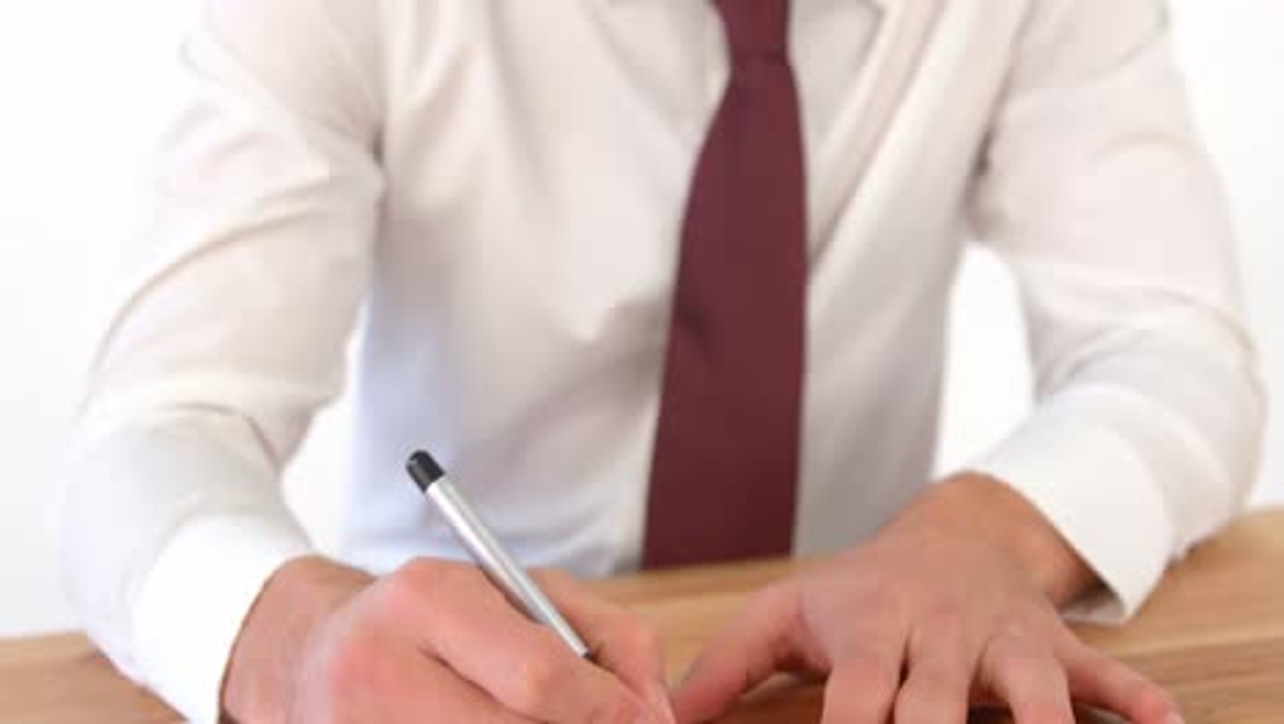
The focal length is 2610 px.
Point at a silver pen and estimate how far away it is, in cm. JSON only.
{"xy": [489, 549], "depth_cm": 99.3}
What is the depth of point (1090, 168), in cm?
146.7
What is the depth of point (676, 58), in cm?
144.5
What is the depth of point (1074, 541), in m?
1.24
